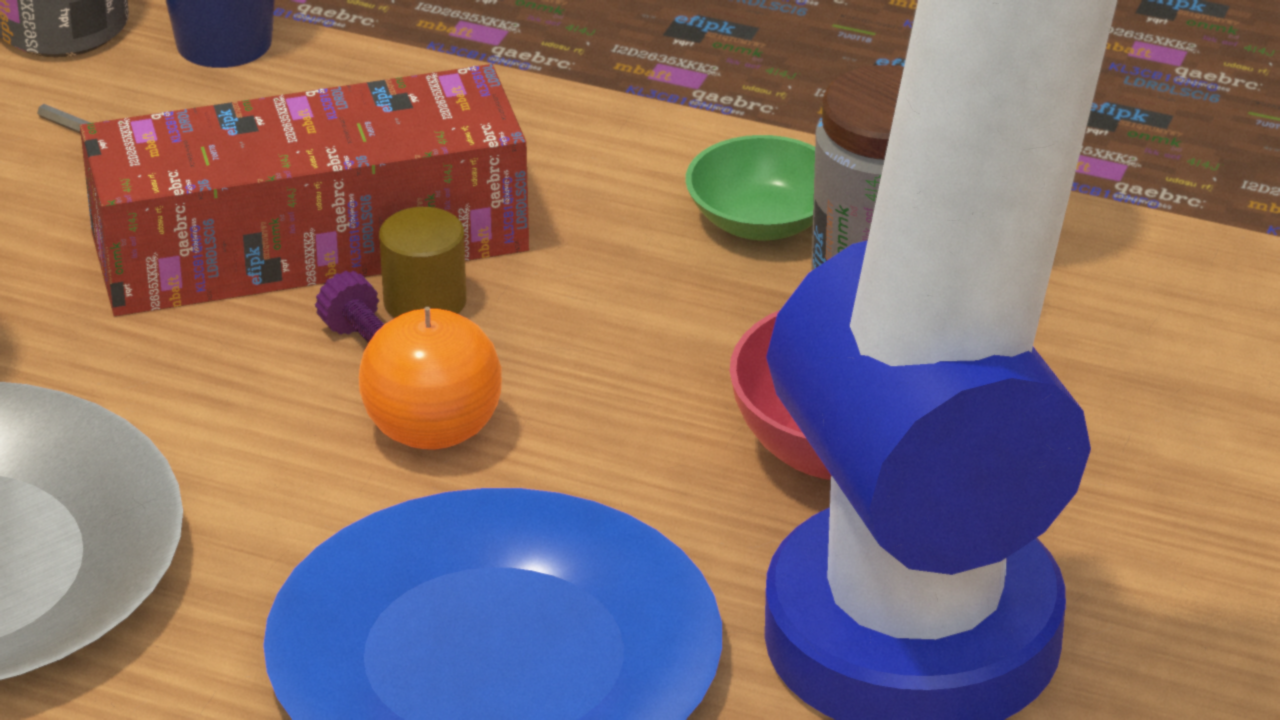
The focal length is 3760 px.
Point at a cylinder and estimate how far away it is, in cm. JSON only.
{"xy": [423, 261], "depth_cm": 178.6}
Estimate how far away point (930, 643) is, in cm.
157.6
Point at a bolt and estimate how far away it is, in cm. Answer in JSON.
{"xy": [349, 305], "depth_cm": 179.2}
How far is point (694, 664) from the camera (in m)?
1.598
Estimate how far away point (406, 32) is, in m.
3.752
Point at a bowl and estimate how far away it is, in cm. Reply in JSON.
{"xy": [755, 185], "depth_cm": 189.4}
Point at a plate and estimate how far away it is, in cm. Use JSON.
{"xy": [494, 615], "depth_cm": 163.7}
